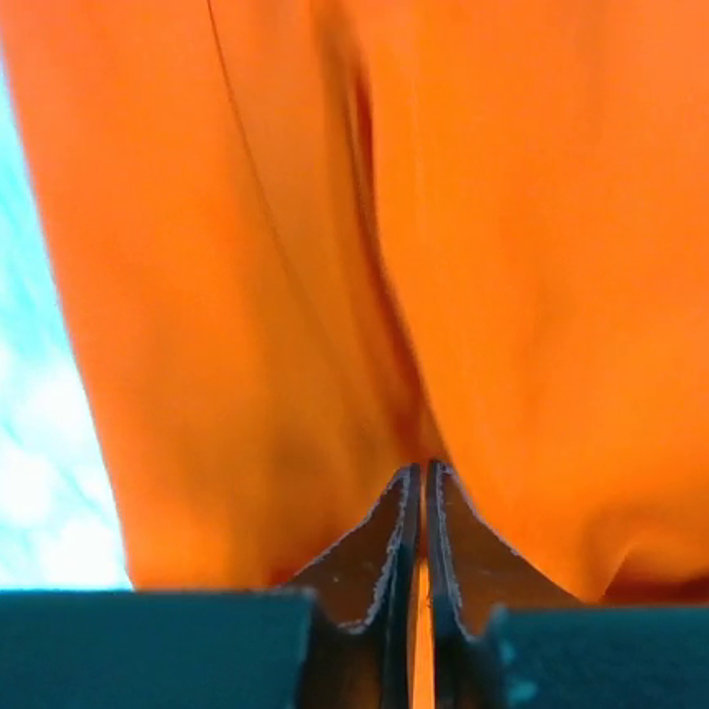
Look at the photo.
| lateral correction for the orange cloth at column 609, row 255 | right |
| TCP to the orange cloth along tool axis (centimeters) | 4.9 |
